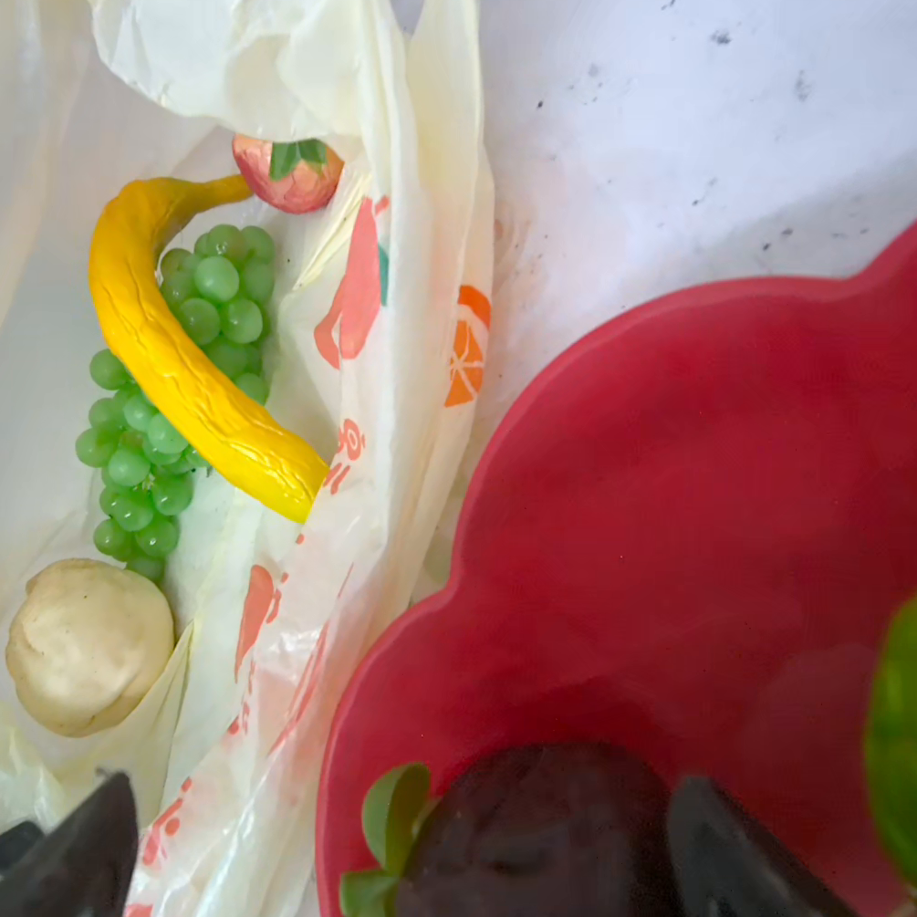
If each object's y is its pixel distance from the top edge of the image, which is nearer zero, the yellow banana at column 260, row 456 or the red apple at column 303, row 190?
the red apple

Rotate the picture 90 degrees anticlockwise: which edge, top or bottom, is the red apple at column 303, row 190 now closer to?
bottom

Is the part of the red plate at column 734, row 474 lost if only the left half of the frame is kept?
yes

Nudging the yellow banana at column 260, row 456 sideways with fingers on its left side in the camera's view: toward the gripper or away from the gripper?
toward the gripper

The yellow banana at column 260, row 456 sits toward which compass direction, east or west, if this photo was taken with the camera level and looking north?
west

